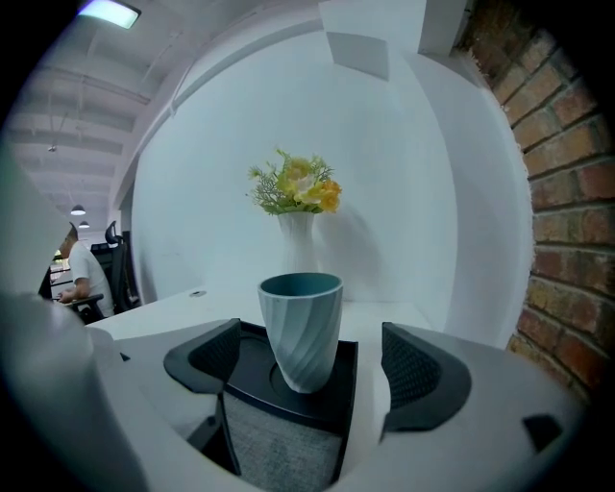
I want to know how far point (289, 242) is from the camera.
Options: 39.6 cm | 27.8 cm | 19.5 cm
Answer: 27.8 cm
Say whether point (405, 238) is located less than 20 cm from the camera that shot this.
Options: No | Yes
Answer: No
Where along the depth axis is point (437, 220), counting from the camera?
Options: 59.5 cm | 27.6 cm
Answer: 27.6 cm
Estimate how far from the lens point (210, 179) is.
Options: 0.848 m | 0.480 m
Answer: 0.480 m
